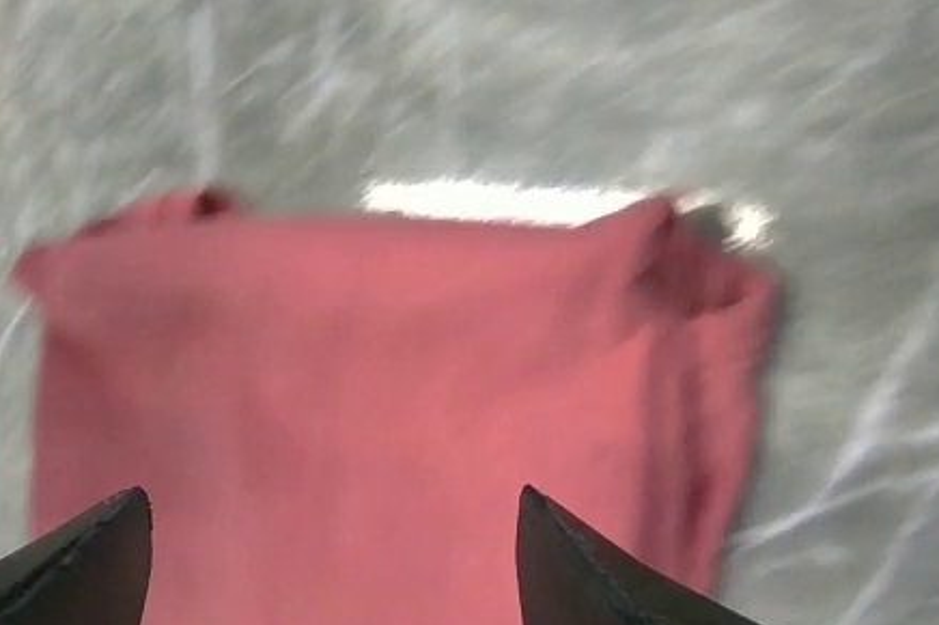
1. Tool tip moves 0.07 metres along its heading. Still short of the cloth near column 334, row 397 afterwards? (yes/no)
Yes
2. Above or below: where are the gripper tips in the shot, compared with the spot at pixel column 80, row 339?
Below
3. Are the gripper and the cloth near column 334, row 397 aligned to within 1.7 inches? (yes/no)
No
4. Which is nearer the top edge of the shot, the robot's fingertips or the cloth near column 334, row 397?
The cloth near column 334, row 397
